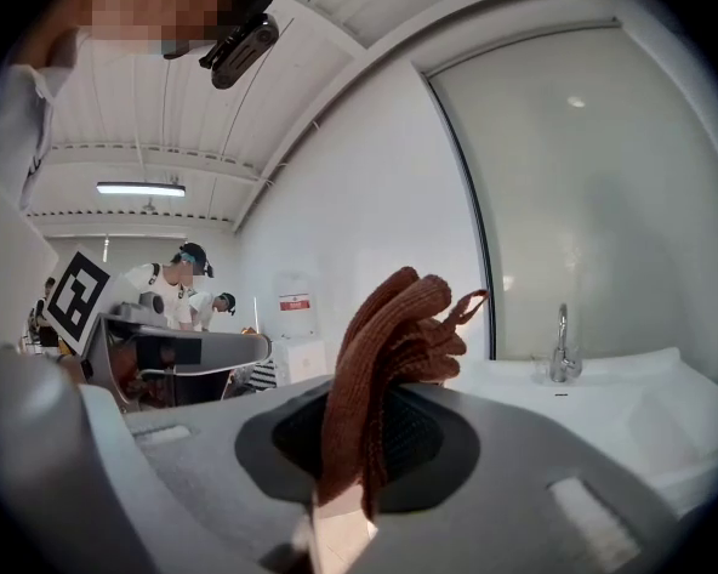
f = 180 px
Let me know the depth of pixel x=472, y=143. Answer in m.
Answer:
0.727 m
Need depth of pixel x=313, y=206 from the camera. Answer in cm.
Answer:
144.0 cm
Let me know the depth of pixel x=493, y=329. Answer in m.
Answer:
0.700 m
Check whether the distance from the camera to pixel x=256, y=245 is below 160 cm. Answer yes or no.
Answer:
no
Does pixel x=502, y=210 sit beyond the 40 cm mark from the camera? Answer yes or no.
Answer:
yes
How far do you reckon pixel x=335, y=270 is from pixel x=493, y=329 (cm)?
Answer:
97.4 cm
